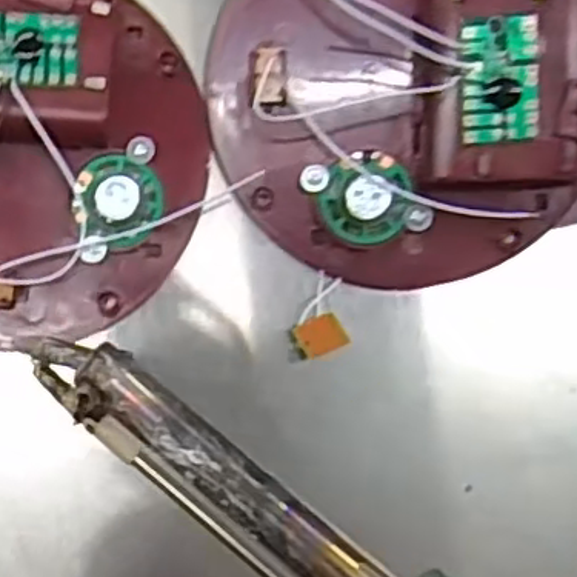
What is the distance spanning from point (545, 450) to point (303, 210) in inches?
5.06

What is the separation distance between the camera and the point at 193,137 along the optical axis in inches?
11.43

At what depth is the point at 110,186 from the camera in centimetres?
26.9

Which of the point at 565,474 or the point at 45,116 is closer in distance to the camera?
the point at 45,116

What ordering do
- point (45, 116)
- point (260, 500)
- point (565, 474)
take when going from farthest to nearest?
point (565, 474)
point (45, 116)
point (260, 500)

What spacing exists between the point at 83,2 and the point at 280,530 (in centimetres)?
16.9

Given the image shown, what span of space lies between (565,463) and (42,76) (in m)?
0.220

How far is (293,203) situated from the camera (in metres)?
0.292

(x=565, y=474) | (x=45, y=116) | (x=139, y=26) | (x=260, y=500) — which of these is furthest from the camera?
(x=565, y=474)

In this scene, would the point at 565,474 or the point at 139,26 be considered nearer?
the point at 139,26

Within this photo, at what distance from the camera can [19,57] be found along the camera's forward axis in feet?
0.862

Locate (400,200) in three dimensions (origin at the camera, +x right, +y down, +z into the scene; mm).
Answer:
(34, -27, 283)

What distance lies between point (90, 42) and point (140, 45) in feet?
0.076

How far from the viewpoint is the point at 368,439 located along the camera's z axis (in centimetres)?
37.7

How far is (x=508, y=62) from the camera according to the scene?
0.274 metres

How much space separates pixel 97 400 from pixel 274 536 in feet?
0.152

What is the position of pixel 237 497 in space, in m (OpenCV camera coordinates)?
(-0.011, 0.043, 0.186)

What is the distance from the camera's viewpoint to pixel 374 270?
0.970ft

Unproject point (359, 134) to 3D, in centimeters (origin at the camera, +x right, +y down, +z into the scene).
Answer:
(2.2, -4.9, 29.3)

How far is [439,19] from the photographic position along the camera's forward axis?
0.276m

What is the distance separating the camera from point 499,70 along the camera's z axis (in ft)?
0.898

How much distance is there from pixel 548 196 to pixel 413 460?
12.4cm
